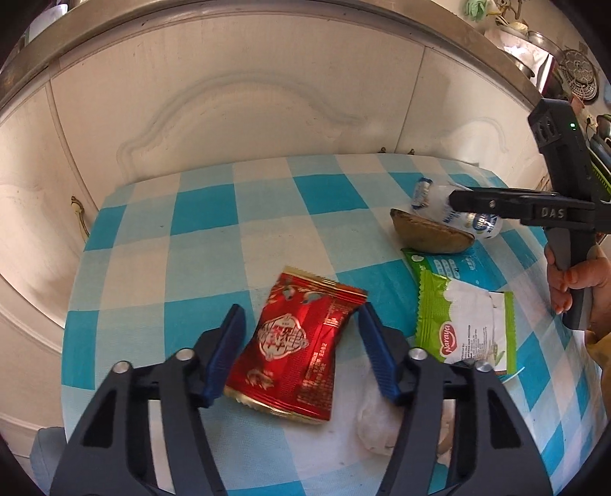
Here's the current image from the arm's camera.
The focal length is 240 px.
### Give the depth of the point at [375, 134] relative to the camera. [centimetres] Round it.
I'd estimate 26 cm.

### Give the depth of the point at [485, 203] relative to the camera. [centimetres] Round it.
I'd estimate 14 cm.

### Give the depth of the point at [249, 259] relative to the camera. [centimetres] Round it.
I'd estimate 15 cm.

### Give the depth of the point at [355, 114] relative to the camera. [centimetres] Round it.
I'd estimate 23 cm.

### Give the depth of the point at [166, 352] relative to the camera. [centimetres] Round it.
I'd estimate 11 cm.

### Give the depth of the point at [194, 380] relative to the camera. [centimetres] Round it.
I'd estimate 7 cm.

